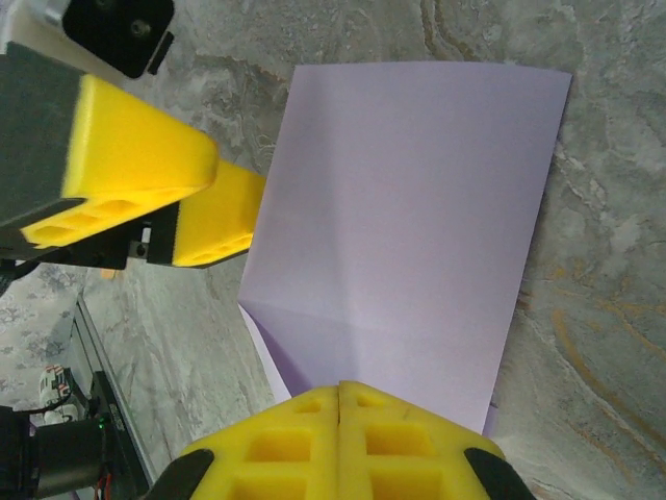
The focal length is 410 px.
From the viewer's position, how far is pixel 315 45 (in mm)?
217

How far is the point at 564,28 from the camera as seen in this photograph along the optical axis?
12.1cm

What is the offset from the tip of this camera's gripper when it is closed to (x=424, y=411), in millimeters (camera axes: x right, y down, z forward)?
(16, -5, -18)

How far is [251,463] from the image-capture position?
6.1 centimetres

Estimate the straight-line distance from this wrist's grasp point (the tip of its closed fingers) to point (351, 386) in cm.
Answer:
0.9

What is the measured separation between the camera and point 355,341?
148 mm

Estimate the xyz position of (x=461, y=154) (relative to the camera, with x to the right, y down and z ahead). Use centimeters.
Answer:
(4.3, -3.2, 13.7)

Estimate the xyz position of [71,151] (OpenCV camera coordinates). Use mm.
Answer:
(-69, -26, 106)

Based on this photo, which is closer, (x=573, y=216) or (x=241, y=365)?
(x=573, y=216)

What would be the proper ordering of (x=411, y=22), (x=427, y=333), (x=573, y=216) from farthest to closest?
(x=411, y=22) > (x=427, y=333) > (x=573, y=216)

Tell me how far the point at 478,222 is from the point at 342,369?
7.1cm

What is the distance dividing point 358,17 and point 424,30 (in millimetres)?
45

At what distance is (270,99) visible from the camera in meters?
0.25

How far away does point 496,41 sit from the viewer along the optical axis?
137mm

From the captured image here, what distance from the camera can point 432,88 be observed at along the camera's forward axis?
0.481 ft

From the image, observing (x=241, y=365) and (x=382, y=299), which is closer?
(x=382, y=299)

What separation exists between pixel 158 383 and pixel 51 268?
385mm

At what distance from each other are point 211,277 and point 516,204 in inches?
8.42

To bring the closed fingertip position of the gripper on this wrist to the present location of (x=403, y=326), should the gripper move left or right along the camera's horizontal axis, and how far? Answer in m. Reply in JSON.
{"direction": "right", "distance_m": 0.023}

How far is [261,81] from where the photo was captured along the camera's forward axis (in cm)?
25.7

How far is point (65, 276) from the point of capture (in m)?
0.61

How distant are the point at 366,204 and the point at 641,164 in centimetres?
8.2

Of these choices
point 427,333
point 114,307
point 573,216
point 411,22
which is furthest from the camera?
point 114,307

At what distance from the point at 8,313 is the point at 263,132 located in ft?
1.85

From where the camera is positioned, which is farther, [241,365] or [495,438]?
[241,365]

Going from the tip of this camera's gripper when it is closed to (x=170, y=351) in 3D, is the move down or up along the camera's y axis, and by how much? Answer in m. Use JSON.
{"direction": "down", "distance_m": 0.046}

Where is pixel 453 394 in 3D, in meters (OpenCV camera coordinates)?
(0.038, 0.046, 0.131)
